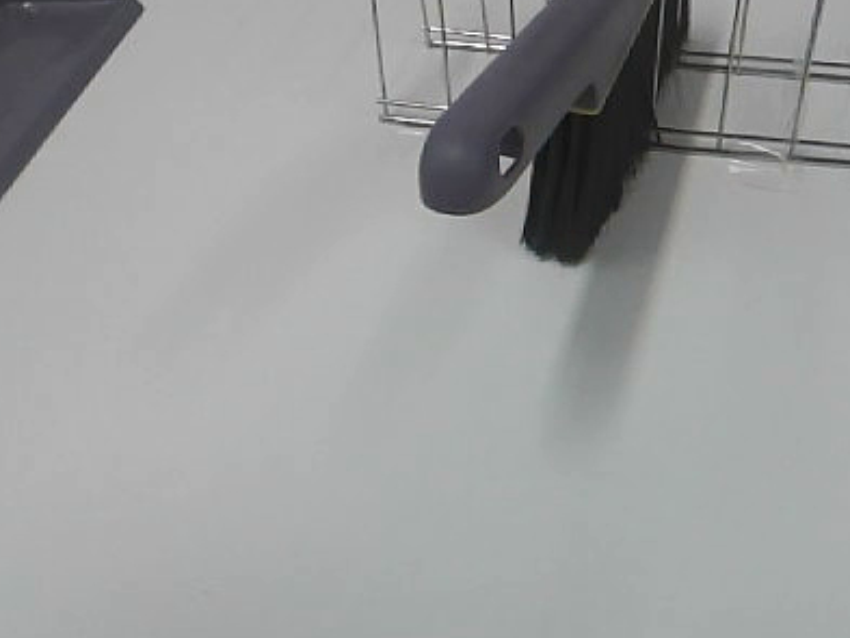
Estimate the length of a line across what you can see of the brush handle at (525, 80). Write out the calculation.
Physical size ≈ 3.1 cm
Endpoints: (498, 54), (562, 116)
Size in pixels = sqrt((562 - 498)^2 + (116 - 54)^2) = 89 px
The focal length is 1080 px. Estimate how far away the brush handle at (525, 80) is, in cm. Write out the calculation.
Distance from the camera = focal length * physical size / size in pixels = 1080 * 3.1 / 89 = 37.6 cm
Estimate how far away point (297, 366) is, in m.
0.477
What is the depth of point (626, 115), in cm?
53.0
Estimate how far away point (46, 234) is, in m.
0.535
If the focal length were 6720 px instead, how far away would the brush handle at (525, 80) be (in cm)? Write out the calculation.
Distance from the camera = focal length * physical size / size in pixels = 6720 * 3.1 / 89 = 234.1 cm
